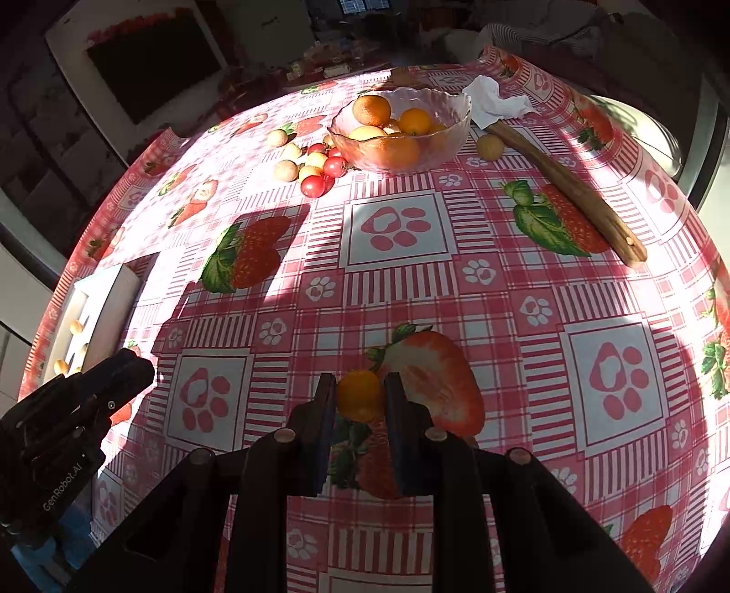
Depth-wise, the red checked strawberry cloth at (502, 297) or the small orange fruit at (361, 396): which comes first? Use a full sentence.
Of the two, the red checked strawberry cloth at (502, 297) and the small orange fruit at (361, 396), the one nearest the camera is the small orange fruit.
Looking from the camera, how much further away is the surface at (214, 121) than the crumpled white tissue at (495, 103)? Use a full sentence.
From the viewpoint, the surface at (214, 121) is farther than the crumpled white tissue at (495, 103) by approximately 197.8 cm.
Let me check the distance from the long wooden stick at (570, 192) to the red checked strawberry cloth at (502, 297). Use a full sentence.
The estimated distance from the red checked strawberry cloth at (502, 297) to the long wooden stick at (570, 192) is 12.0 cm.
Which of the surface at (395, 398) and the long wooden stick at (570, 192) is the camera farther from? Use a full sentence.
Comparing how far the surface at (395, 398) and the long wooden stick at (570, 192) are from the camera, the farther is the long wooden stick at (570, 192).
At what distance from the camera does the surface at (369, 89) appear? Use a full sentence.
The camera is separated from the surface at (369, 89) by 36.5 cm.
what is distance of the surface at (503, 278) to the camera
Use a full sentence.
In camera coordinates, the surface at (503, 278) has a depth of 14.6 cm.
